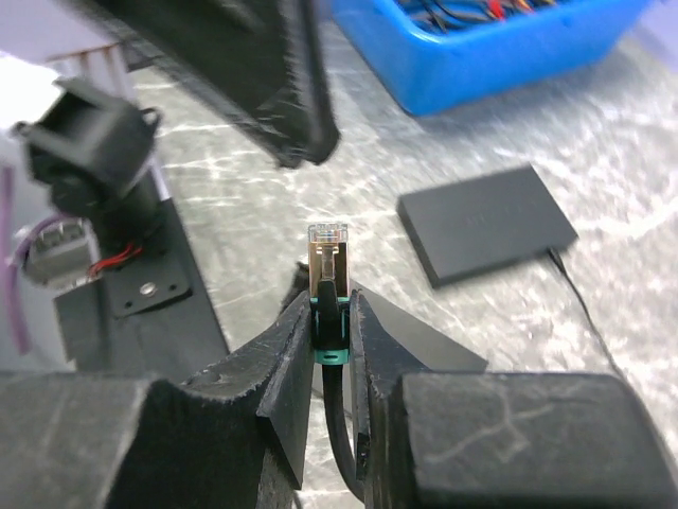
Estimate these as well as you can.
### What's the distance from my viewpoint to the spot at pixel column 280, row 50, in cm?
11.1

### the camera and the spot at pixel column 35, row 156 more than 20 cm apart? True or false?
true

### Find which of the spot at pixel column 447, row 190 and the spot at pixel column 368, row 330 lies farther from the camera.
spot at pixel column 447, row 190

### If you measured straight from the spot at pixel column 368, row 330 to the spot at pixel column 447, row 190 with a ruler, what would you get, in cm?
35.3

